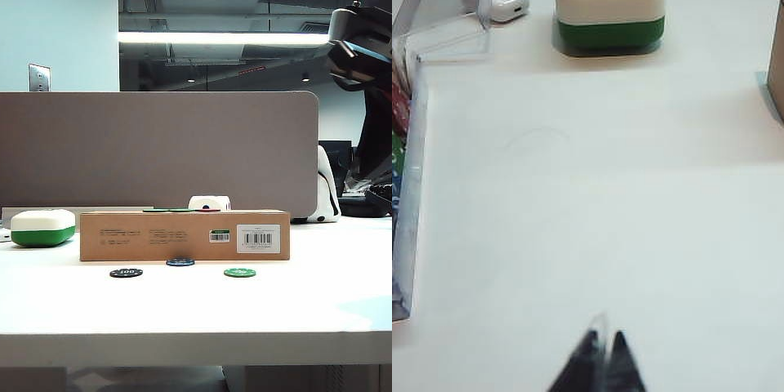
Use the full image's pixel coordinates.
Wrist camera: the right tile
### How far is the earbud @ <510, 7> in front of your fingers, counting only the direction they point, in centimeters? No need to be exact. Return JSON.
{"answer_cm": 41}

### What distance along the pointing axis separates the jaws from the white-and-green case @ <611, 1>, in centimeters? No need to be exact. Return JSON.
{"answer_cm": 34}

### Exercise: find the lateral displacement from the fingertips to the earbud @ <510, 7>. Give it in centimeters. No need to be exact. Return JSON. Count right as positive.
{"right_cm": -12}

